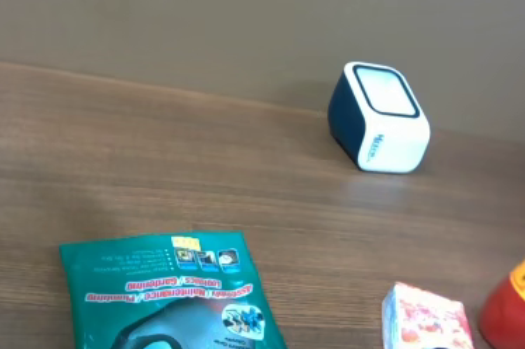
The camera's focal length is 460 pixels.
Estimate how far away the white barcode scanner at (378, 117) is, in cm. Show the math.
Real size ≈ 11.7 cm
Edge pixels: (328, 114), (428, 120)
Apparent size = √((428 - 328)² + (120 - 114)²) = 100 px
Distance = focal length × real size / apparent size = 460 × 11.7 / 100 = 53.8 cm
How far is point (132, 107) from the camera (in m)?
0.539
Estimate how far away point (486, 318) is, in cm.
34.7
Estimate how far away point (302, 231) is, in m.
0.413
